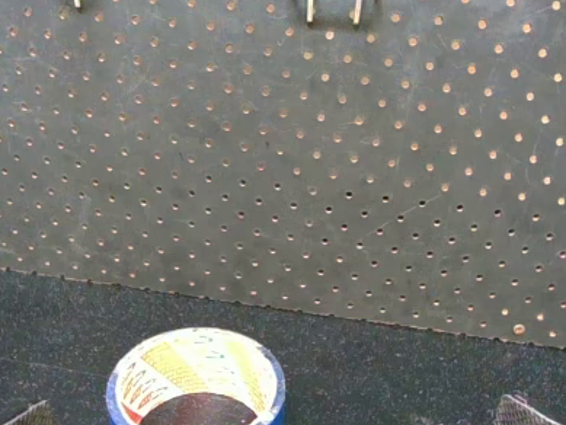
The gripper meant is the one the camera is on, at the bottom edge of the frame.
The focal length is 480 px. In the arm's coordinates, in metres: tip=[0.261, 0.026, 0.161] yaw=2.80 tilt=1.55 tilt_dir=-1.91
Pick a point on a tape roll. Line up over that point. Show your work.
Tape roll: pixel (197, 415)
Going straight down, the gripper lands: below the picture
Error right in the picture ≈ -0.040 m
Error up in the picture ≈ 0.126 m
Picture right, in the arm's axes = (cos(yaw), sin(yaw)) = (cos(2.80), sin(2.80)) = (-0.942, 0.335)
Picture up, in the arm's axes = (-sin(yaw), cos(yaw)) = (-0.335, -0.942)
Move = error right · picture right + error up · picture up = -0.040 · (-0.942, 0.335) + 0.126 · (-0.335, -0.942) = (-0.005, -0.132) m
Goal = tip + move = (0.261, 0.026) + (-0.005, -0.132) = (0.256, -0.106) m
Distance to move = √((-0.005)² + (-0.132)²) = 0.132 m
Lined up before moving (within 0.02 m)? 0.132 ≥ 0.02, so no
